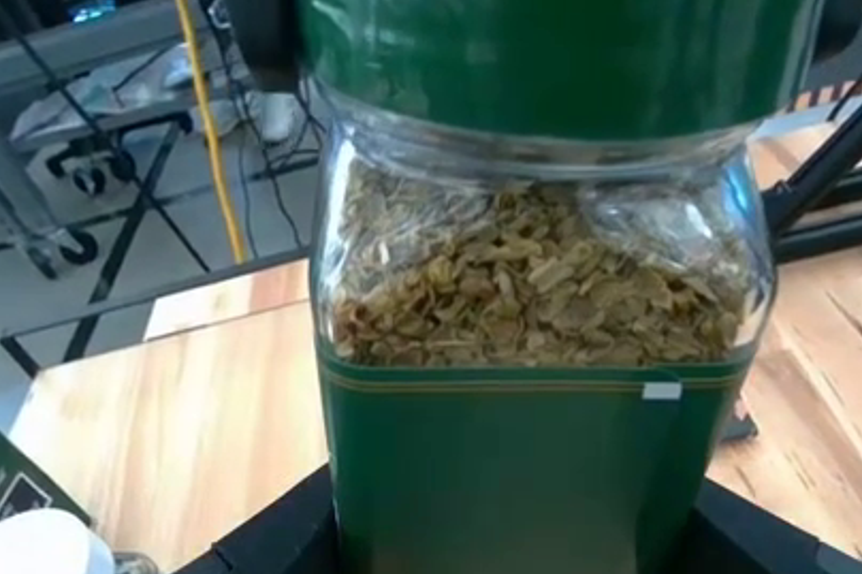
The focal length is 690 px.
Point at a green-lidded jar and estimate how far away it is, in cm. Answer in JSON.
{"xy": [547, 276], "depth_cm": 6.3}
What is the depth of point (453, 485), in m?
0.077
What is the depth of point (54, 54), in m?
1.955
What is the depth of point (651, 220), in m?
0.062
